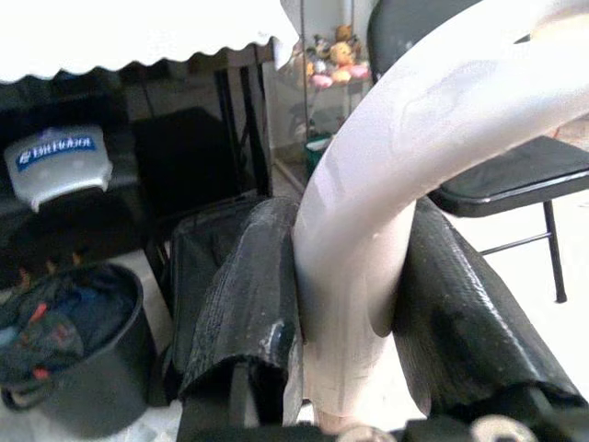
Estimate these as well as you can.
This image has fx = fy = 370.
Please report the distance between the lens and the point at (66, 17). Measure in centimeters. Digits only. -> 61.3
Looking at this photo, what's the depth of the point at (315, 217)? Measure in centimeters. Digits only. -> 6.1
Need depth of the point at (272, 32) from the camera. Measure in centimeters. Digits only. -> 72.7
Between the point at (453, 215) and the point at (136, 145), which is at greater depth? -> point at (136, 145)
